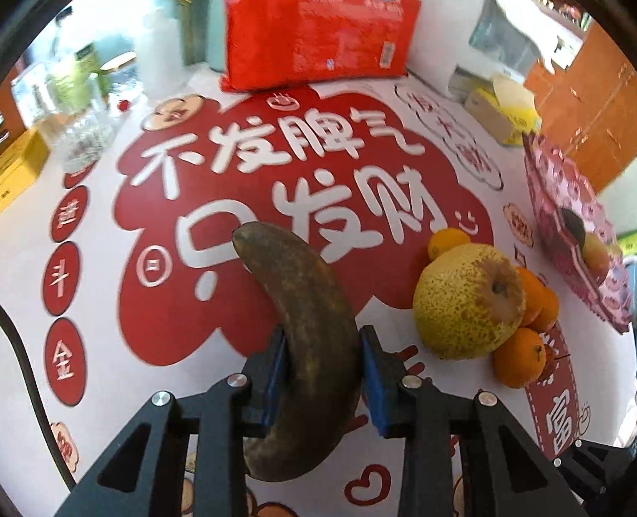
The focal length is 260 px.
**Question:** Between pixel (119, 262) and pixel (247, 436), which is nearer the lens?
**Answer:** pixel (247, 436)

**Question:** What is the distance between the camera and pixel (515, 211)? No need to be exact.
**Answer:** 23 cm

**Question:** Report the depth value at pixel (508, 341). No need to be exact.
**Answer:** 13 cm

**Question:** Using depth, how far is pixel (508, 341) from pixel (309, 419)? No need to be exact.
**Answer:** 14 cm

